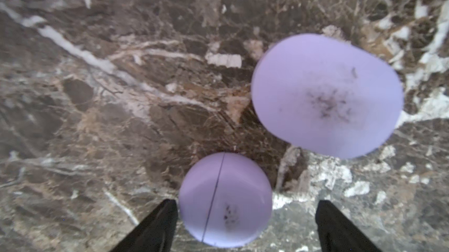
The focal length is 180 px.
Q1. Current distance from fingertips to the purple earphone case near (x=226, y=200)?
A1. 1.7 cm.

